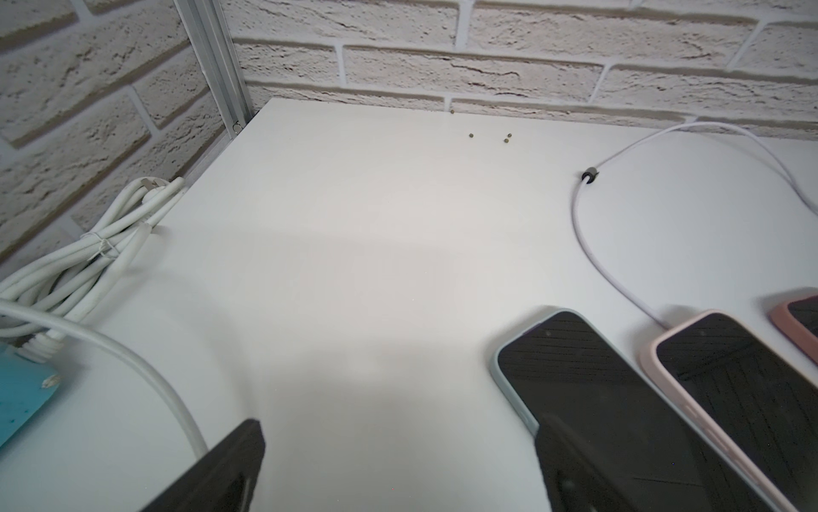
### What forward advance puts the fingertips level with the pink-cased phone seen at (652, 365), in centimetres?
6.9

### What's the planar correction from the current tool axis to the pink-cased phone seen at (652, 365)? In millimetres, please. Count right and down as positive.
153, 43

